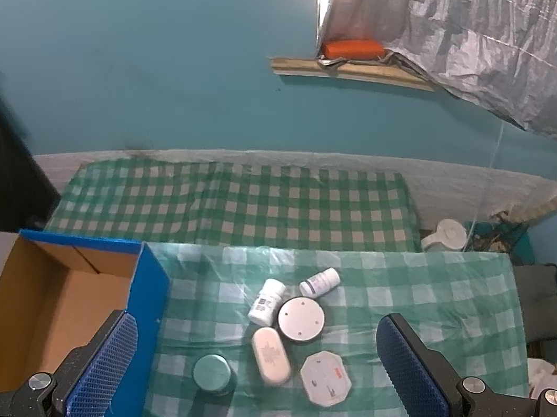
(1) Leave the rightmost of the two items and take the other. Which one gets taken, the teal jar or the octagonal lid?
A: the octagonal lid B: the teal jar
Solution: B
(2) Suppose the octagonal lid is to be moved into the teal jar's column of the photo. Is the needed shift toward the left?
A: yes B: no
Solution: A
